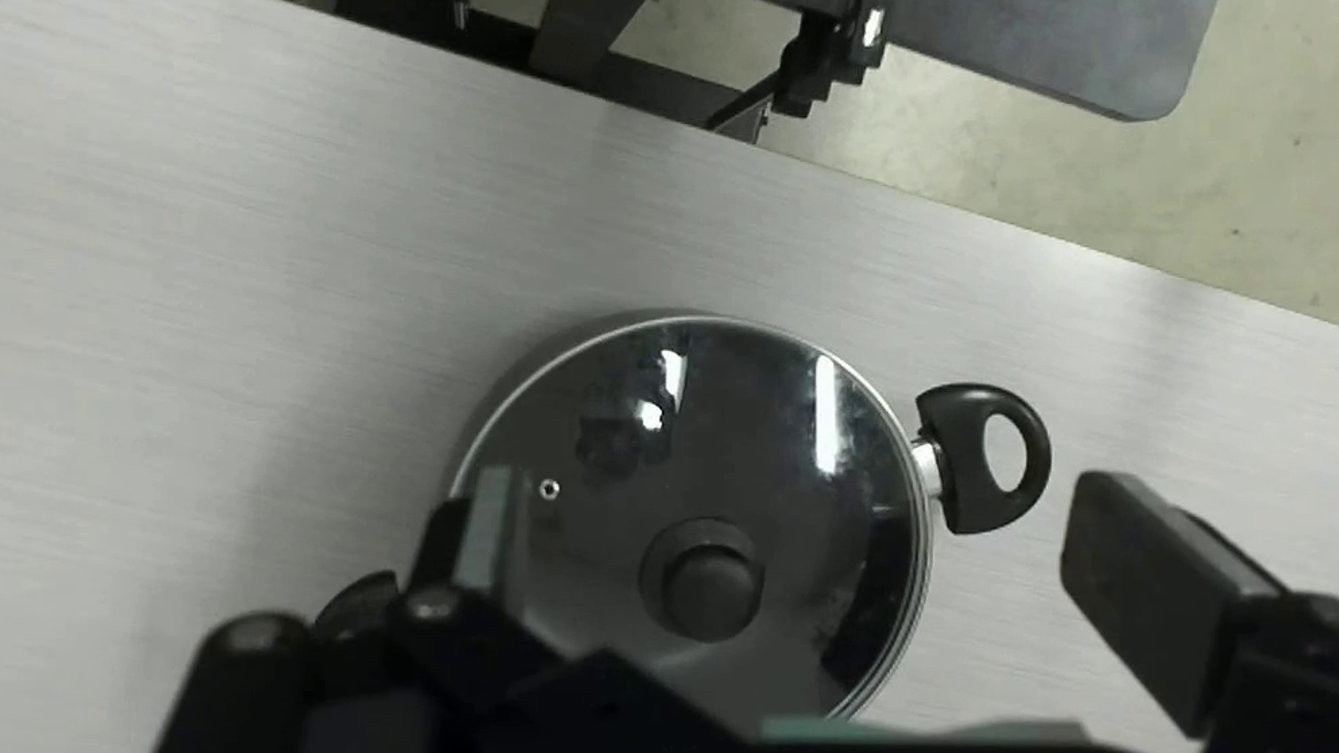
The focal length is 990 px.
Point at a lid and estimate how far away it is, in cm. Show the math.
Location: (728, 525)
Endpoints: (494, 415), (920, 598)
Apparent size = √((920 - 494)² + (598 - 415)²) = 464 px
Actual size ≈ 23.3 cm
Distance from the camera = focal length · actual size / apparent size = 990 · 23.3 / 464 = 49.7 cm
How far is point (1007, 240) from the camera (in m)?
0.60
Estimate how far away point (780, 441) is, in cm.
48.8
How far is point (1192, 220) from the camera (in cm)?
155.8
